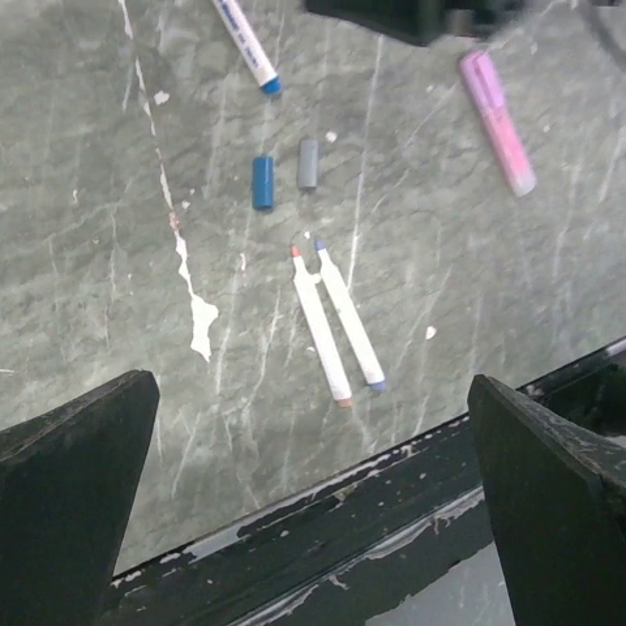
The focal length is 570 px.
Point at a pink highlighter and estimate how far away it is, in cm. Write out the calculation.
Location: (476, 65)
Edge pixels: (470, 54), (529, 190)
Size in pixels = √((529 − 470)² + (190 − 54)²) = 148 px
True size ≈ 11.6 cm
Distance from the camera = focal length × true size ÷ size in pixels = 570 × 11.6 ÷ 148 = 44.7 cm
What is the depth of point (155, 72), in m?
0.313
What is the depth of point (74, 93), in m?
0.292
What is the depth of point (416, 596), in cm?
42.4
